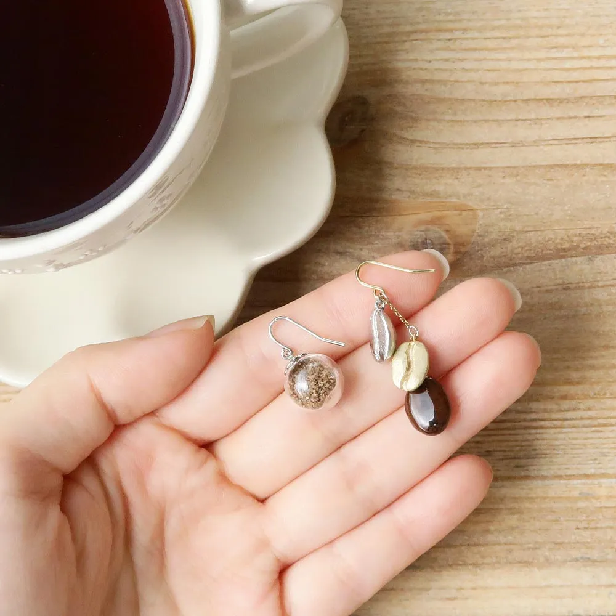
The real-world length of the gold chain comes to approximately 15 mm.
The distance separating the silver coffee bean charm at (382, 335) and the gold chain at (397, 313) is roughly 9 mm.
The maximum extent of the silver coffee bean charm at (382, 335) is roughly 14 mm.
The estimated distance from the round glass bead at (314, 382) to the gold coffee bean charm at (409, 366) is 22 mm.
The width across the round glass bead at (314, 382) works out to 14 mm.
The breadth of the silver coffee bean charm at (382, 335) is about 6 mm.
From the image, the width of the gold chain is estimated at 1 mm.
